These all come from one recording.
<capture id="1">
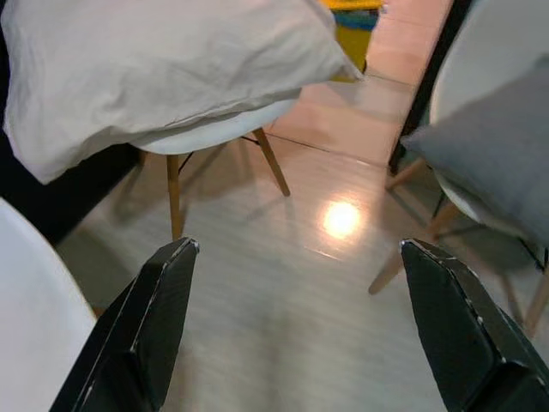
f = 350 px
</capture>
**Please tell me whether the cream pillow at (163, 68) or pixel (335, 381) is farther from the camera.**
Pixel (335, 381).

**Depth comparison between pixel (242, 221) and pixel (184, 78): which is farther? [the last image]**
Pixel (242, 221).

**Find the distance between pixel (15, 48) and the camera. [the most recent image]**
55.9 centimetres.

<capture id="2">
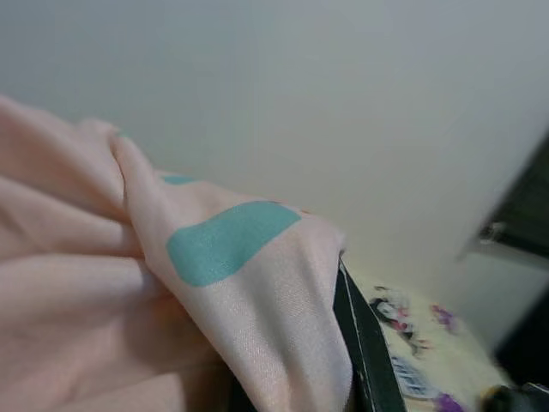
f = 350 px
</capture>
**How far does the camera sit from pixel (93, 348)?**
7.9 centimetres.

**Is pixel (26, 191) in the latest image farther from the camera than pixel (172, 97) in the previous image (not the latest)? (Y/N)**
N.

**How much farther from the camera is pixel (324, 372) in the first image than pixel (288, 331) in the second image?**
73.4 centimetres.

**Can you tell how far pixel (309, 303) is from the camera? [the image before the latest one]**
87.2 centimetres.

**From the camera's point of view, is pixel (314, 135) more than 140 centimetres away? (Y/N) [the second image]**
N.

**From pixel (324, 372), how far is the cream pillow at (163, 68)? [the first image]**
71.3 centimetres.

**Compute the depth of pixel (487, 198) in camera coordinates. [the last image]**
101.6 centimetres.

